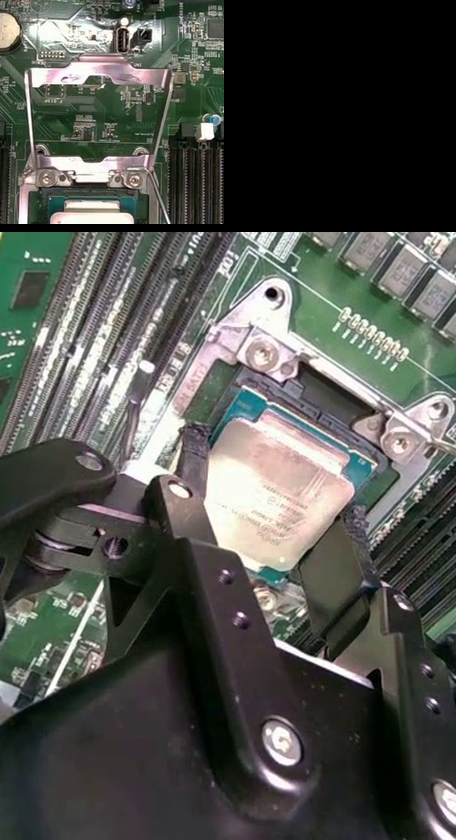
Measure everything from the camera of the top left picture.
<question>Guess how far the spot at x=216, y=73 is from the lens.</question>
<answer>Approx. 7.1 in.</answer>
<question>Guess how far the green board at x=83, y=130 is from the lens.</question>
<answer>Approx. 6.5 in.</answer>
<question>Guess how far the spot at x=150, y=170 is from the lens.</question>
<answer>Approx. 6.6 in.</answer>
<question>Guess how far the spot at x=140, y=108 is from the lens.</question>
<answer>Approx. 6.8 in.</answer>
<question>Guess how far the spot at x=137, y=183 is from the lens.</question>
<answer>Approx. 6.4 in.</answer>
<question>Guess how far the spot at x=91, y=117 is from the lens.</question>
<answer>Approx. 6.6 in.</answer>
